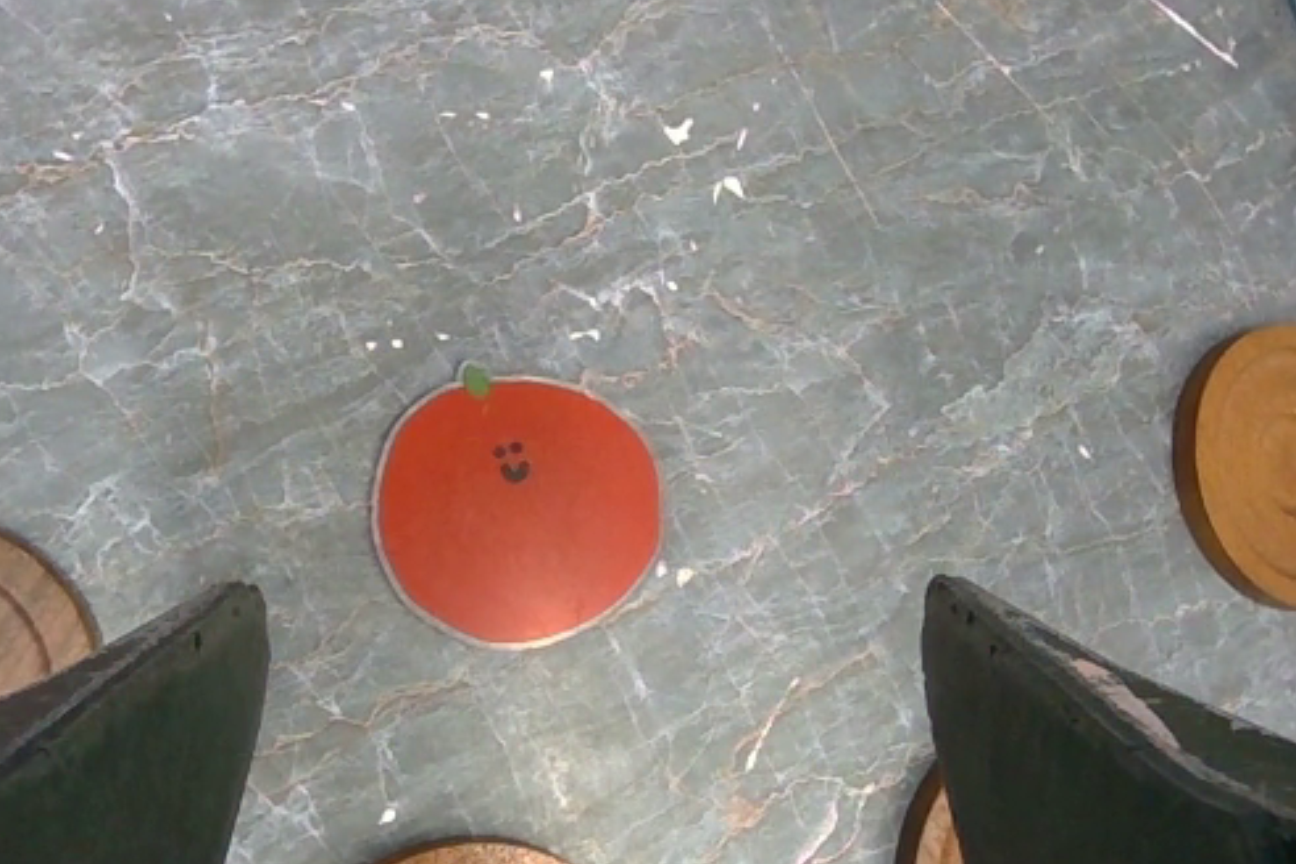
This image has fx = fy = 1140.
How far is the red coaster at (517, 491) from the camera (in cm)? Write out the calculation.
Physical span ≈ 8.5 cm
Edge pixels: (374, 495), (656, 529)
Span in the image = √((656 − 374)² + (529 − 495)²) = 284 px
Depth = focal length × physical span ÷ span in the image = 1140 × 8.5 ÷ 284 = 34.1 cm
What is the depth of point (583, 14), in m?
0.365
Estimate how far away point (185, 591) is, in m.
0.302
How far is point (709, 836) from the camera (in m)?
0.341
